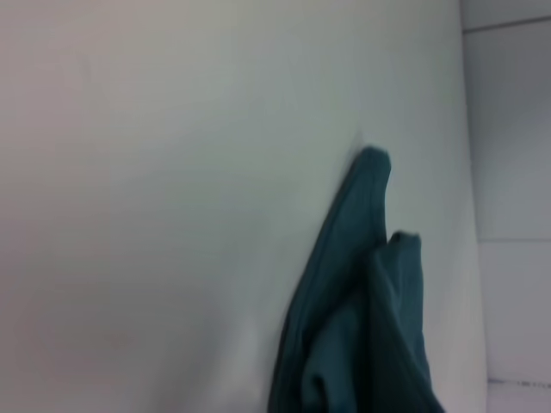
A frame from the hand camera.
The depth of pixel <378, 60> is 14 in.
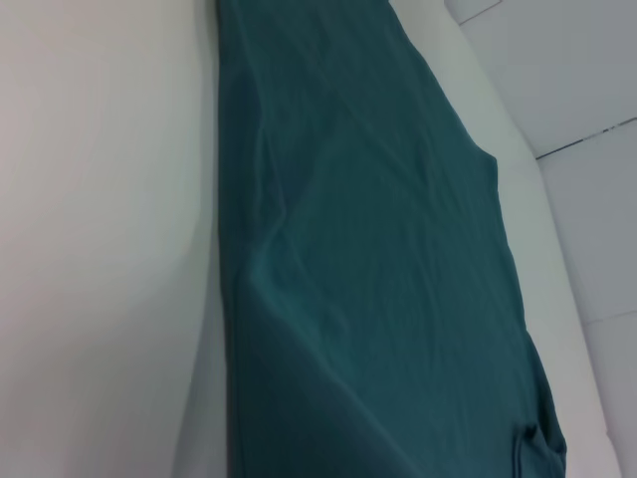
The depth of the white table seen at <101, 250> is 9 in.
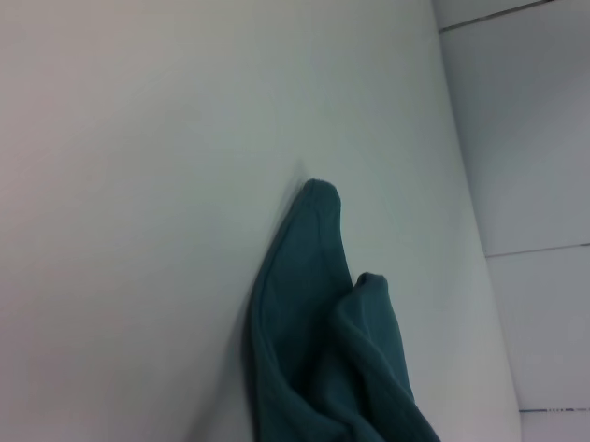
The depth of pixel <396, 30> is 22 in.
